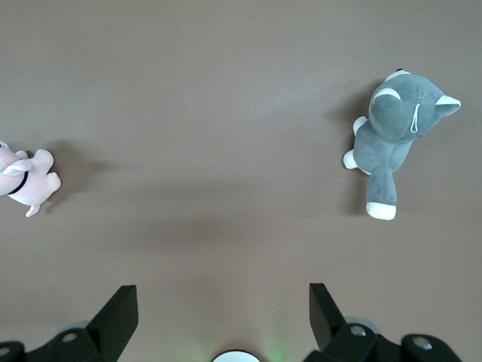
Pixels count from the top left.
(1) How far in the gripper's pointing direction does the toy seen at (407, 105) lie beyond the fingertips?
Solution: About 32 cm along the axis.
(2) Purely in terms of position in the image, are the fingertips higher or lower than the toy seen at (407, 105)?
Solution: The fingertips are lower in the image.
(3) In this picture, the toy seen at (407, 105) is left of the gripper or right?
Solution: The toy seen at (407, 105)? right.
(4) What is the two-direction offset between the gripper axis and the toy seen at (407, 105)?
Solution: Move the gripper 28 cm to the right and 15 cm up.
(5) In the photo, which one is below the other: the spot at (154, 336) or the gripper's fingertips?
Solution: In the photo, the spot at (154, 336) is below the gripper's fingertips.
